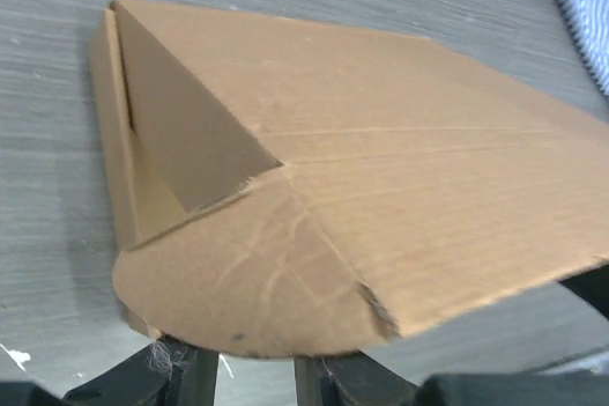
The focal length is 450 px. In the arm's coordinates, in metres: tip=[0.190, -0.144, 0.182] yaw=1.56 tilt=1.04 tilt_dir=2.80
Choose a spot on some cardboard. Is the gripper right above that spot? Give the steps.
Cardboard: at (346, 187)
Going straight down, the gripper lands at: (251, 304)
Error right in the picture ~ 0.018 m
Error up in the picture ~ 0.036 m
Picture right, in the arm's axes = (cos(yaw), sin(yaw)) = (cos(1.56), sin(1.56)) = (0.011, 1.000)
Picture up, in the arm's axes = (-sin(yaw), cos(yaw)) = (-1.000, 0.011)
Move = error right * picture right + error up * picture up = 0.018 * (0.011, 1.000) + 0.036 * (-1.000, 0.011) = (-0.036, 0.018) m
Target = tip + move = (0.190, -0.144) + (-0.036, 0.018) = (0.154, -0.126) m
Distance to move = sqrt((-0.036)**2 + 0.018**2) = 0.040 m
Lined up (within 0.02 m)? 0.040 >= 0.02, so no
